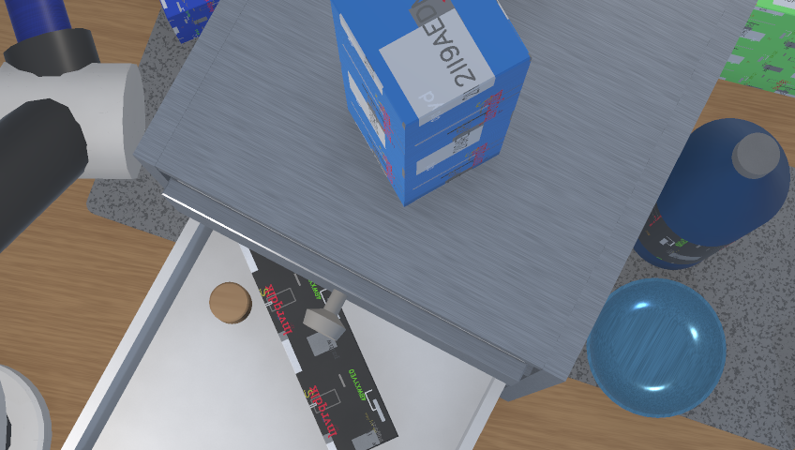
I'd like the distance from the camera to the bottle at 715,193. [millimetres] Reply in plain English. Roughly 1011 mm from the viewpoint.
I'd like the distance from the camera to the cylinder at 231,303. [millimetres] Reply in plain English. Roughly 966 mm from the viewpoint.
I'd like the distance from the camera to the box at 429,84. [millimetres] Reply in plain English. Roughly 618 mm from the viewpoint.
I'd like the distance from the camera to the bowl at 656,348. [millimetres] Reply in plain English. Roughly 1251 mm from the viewpoint.
I'd like the distance from the camera to the point at 682,389. [millimetres] Reply in plain English. Roughly 1239 mm from the viewpoint.
I'd like the distance from the camera to the point at 212,0. [millimetres] Reply in plain English. Roughly 1224 mm from the viewpoint.
Give me the depth of the point at 429,188. [millimetres] Reply in plain English. Roughly 814 mm from the viewpoint.
